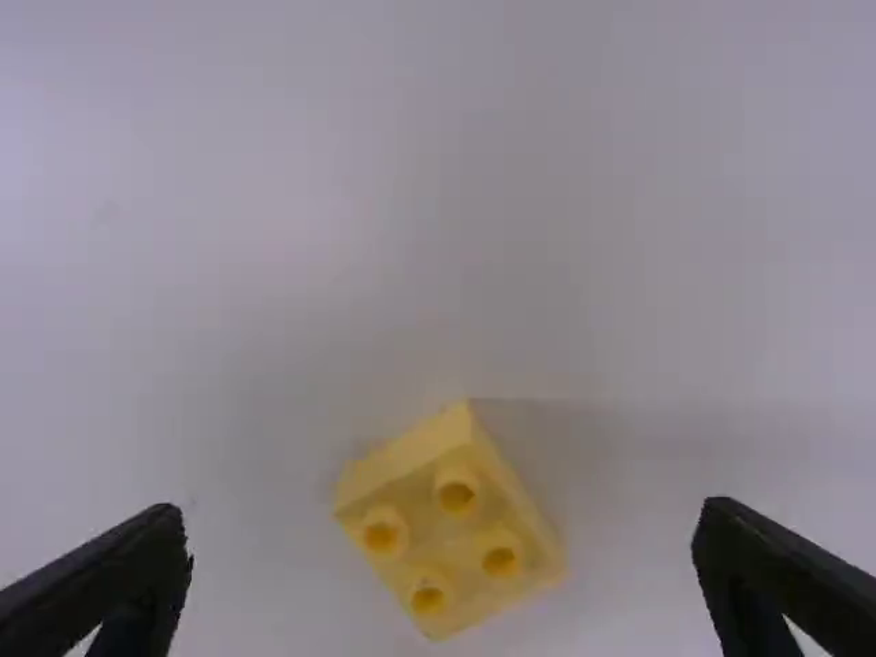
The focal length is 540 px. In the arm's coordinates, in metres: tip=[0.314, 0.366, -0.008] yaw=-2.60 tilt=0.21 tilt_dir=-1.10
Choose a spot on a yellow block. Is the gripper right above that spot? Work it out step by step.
Yellow block: at (459, 530)
Where the gripper would land: (443, 518)
Error right in the picture ≈ 0.003 m
Error up in the picture ≈ -0.003 m
Picture right, in the arm's axes = (cos(yaw), sin(yaw)) = (cos(-2.60), sin(-2.60)) = (-0.857, -0.516)
Picture up, in the arm's axes = (-sin(yaw), cos(yaw)) = (0.516, -0.857)
Move = error right × picture right + error up × picture up = 0.003 × (-0.857, -0.516) + (-0.003) × (0.516, -0.857) = (-0.004, 0.001) m
Goal = tip + move = (0.314, 0.366) + (-0.004, 0.001) = (0.310, 0.367) m
Length of the move = √((-0.004)² + 0.001²) = 0.004 m
Lined up (within 0.02 m)? 0.004 < 0.02, so yes
